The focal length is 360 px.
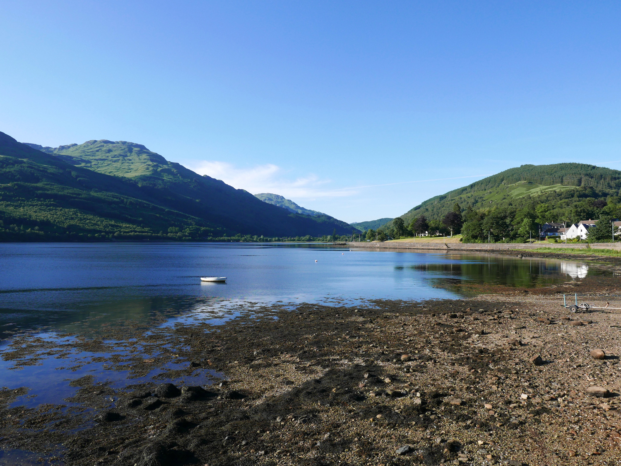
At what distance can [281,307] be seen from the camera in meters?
30.4

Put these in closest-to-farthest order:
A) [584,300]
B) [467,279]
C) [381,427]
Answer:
[381,427]
[584,300]
[467,279]

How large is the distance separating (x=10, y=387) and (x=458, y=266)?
74.9 metres

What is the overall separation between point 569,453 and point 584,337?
11.7 metres

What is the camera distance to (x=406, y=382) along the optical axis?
40.8 feet

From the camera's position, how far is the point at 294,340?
749 inches

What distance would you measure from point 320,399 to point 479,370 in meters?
6.34

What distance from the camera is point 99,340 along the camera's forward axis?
64.7ft

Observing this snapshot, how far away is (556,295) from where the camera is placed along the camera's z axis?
1300 inches

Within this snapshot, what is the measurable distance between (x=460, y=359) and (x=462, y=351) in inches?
53.7

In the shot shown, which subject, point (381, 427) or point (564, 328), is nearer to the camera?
point (381, 427)

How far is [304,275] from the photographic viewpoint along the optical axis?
6159cm

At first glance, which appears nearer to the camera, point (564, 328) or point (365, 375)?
point (365, 375)

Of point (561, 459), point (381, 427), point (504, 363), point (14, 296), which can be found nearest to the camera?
point (561, 459)

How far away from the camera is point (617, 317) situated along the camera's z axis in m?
21.7

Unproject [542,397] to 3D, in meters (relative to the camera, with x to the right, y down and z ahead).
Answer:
(6.94, 4.95, 10.66)

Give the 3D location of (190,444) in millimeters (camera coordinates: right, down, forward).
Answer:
(-2990, 5283, 8875)

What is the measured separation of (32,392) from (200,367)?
18.8 ft

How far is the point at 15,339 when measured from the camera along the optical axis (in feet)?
65.6

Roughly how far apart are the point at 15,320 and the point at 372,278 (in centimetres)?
4242

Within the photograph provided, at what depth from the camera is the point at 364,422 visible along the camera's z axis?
9.73 metres

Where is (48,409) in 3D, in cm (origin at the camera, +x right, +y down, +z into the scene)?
(-820, 554, 1114)

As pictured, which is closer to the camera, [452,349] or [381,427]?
[381,427]
